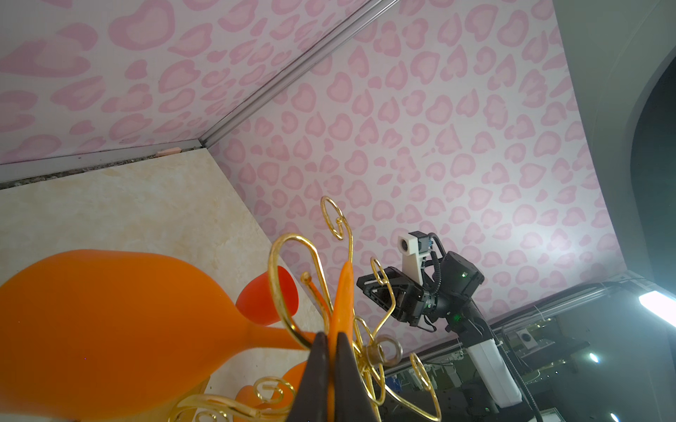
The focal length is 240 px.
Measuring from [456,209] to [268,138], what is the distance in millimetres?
623

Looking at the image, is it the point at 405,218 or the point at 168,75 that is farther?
the point at 405,218

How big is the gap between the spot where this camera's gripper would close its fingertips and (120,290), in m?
0.102

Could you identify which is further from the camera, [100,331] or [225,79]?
[225,79]

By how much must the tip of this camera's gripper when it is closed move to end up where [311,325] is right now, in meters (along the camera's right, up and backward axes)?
(-0.055, -0.287, -0.650)

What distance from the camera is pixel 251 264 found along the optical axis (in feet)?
2.047

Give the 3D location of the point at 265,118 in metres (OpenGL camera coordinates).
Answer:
(-0.187, 0.255, -0.698)

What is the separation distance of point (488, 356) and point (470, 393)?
5.87 inches

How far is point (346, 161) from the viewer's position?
0.727m

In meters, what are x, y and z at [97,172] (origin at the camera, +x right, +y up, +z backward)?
(-0.375, 0.059, -0.383)

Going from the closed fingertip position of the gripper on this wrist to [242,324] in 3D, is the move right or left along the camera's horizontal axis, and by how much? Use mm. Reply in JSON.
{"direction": "left", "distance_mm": 46}

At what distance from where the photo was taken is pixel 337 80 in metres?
0.651

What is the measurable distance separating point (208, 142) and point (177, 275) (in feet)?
2.226

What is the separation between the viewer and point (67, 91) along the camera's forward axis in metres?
0.271

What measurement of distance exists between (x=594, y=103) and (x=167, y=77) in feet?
3.112

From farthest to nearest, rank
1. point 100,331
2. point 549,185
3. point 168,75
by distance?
point 549,185, point 168,75, point 100,331

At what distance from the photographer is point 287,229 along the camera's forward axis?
2.669 feet

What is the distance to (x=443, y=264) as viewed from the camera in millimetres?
455

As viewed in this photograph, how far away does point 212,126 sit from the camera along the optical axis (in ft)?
2.242

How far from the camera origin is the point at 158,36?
0.935 ft

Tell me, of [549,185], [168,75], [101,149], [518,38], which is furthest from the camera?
[549,185]

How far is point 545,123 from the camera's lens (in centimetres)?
65.7

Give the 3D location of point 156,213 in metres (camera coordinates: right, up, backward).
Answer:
(-0.324, -0.004, -0.444)

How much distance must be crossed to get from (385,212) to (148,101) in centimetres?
63.8

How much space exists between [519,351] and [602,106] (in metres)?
0.713

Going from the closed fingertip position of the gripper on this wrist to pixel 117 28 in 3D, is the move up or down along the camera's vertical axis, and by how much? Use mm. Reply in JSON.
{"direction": "up", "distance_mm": 228}
